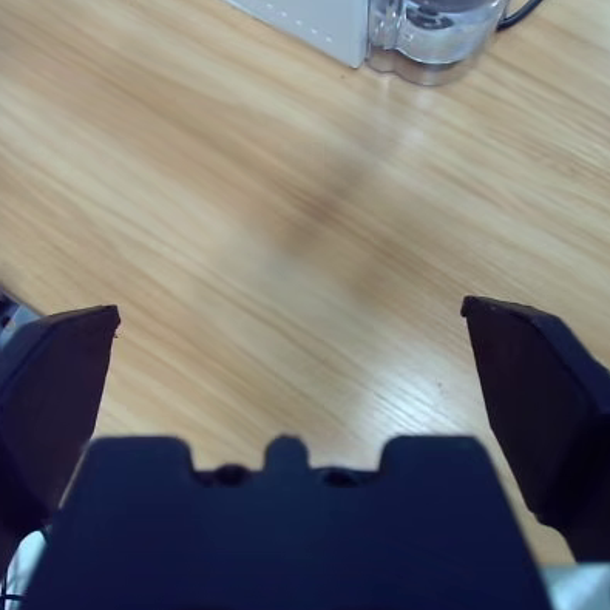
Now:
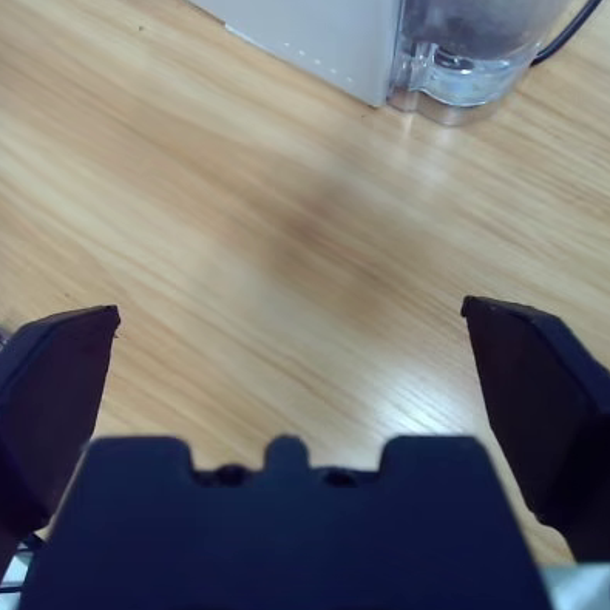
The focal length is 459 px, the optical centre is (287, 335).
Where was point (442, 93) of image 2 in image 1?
[415, 51]
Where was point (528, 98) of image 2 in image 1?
[499, 60]
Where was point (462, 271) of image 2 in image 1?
[439, 227]
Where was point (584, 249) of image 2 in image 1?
[550, 203]
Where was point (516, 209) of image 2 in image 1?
[487, 166]
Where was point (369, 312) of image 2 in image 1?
[347, 264]
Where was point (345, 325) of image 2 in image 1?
[323, 276]
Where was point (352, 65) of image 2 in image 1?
[332, 24]
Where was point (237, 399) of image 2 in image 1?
[219, 347]
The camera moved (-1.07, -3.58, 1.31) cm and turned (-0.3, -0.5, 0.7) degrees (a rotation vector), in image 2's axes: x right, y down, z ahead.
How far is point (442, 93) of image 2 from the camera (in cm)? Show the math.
In image 1: (415, 51)
Lens distortion: small
Corrected for the turn = (415, 51) rotated by (0.3, 0.5, -0.7) degrees = (416, 45)
Parallax in y = 45 - 93 = -48 px
Pixels from centre = 45 - 335 = -290 px
Depth = (focal length · move down - pixels from centre · move ahead) / parallax = (459 · (-3.58) - (-290) · 1.31) / (-48) = (-1643.22 - (-379.9)) / (-48) = -1263.32 / (-48) = 26.3 cm
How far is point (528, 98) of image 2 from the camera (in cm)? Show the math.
In image 1: (499, 60)
Lens distortion: small
Corrected for the turn = (499, 60) rotated by (0.3, 0.5, -0.7) degrees = (501, 53)
Parallax in y = 53 - 98 = -45 px
Pixels from centre = 53 - 335 = -282 px
Depth = (focal length · move down - pixels from centre · move ahead) / parallax = (459 · (-3.58) - (-282) · 1.31) / (-45) = (-1643.22 - (-369.42)) / (-45) = -1273.8 / (-45) = 28.3 cm
